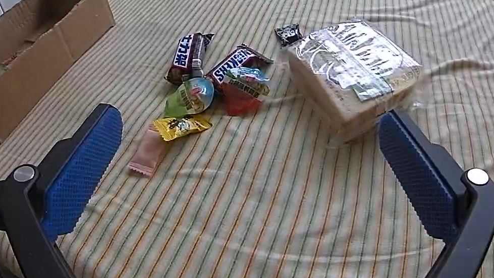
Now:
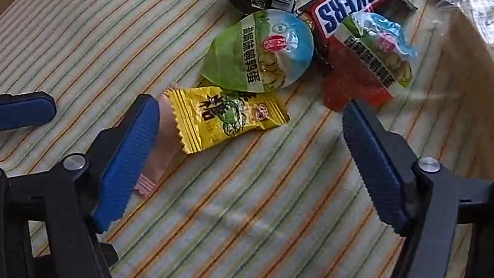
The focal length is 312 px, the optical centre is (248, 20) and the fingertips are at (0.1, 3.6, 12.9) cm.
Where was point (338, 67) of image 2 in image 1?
[229, 95]
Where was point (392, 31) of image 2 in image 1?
[253, 72]
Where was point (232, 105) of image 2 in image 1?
[182, 121]
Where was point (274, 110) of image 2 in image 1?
[203, 122]
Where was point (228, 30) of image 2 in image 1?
[173, 94]
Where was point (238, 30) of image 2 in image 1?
[178, 92]
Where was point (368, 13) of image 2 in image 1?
[239, 67]
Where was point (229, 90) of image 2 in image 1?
[179, 116]
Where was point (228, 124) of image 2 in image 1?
[182, 128]
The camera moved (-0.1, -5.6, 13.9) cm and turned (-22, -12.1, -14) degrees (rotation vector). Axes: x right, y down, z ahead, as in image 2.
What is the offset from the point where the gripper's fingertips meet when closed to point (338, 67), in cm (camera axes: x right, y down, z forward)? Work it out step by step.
Same point in image 1: (229, 95)
Lens distortion: small
Corrected for the turn = (229, 95) rotated by (22, 12.1, 14) degrees = (292, -24)
Shift in y = -24 - 67 = -91 px
Pixels from centre = -24 - 20 = -44 px
Depth = (focal length · move down - pixels from centre · move ahead) / shift = (312 · (-5.6) - (-44) · 13.9) / (-91) = (-1747.2 - (-611.6)) / (-91) = -1135.6 / (-91) = 12.5 cm
Right of the camera ≈ 3.8 cm
Down from the camera ≈ 2.0 cm
Offset = (right, down, depth) - fingertips = (3.8, 2.0, 12.5) - (0.1, 3.6, 12.9) = (3.7, -1.6, -0.4) cm
Is that point where the fingertips would close? maybe
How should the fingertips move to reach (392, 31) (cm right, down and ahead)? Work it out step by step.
Same point in image 1: (253, 72)
Lens distortion: large, but it mostly cancels out here
Corrected for the turn = (253, 72) rotated by (22, 12.1, 14) degrees = (322, -41)
Shift in y = -41 - 31 = -72 px
Pixels from centre = -41 - 20 = -61 px
Depth = (focal length · move down - pixels from centre · move ahead) / shift = (312 · (-5.6) - (-61) · 13.9) / (-72) = (-1747.2 - (-847.9)) / (-72) = -899.3 / (-72) = 12.5 cm
Right of the camera ≈ 6.3 cm
Down from the camera ≈ 0.4 cm
Offset = (right, down, depth) - fingertips = (6.3, 0.4, 12.5) - (0.1, 3.6, 12.9) = (6.2, -3.2, -0.4) cm
Is that point where the fingertips would close? no
